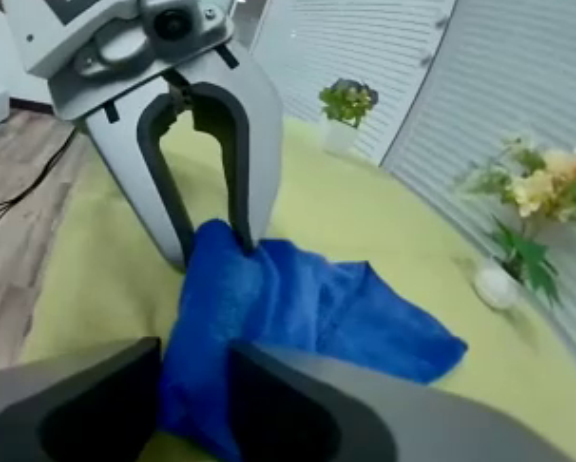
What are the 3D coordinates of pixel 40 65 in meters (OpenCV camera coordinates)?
(-0.102, -0.072, 0.079)

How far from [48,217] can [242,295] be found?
1.384 m

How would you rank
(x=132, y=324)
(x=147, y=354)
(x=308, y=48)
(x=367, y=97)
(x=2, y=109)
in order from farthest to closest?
(x=2, y=109) → (x=308, y=48) → (x=367, y=97) → (x=132, y=324) → (x=147, y=354)

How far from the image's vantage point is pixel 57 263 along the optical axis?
0.113m

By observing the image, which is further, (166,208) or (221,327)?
(166,208)

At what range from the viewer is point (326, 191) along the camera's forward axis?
1.268ft

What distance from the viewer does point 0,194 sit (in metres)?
0.926

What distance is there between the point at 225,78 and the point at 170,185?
0.201 feet

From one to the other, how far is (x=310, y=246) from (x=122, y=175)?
169 millimetres

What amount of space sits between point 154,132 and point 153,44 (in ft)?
0.148

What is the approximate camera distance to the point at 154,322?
123mm

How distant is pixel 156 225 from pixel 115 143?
4.7 centimetres

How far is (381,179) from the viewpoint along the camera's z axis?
596 mm

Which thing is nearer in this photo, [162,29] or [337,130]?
[162,29]

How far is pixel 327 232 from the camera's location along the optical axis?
11.34 inches

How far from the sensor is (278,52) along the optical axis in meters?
1.176

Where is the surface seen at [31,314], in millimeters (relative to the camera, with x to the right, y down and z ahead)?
(-814, 313, 685)

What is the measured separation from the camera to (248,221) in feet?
0.467

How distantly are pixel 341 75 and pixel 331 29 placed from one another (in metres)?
0.212

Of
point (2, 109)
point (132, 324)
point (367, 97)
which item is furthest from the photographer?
point (2, 109)

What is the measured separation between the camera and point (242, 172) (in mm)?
138

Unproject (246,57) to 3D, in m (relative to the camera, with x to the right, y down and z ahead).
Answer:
(-0.017, -0.089, 0.132)
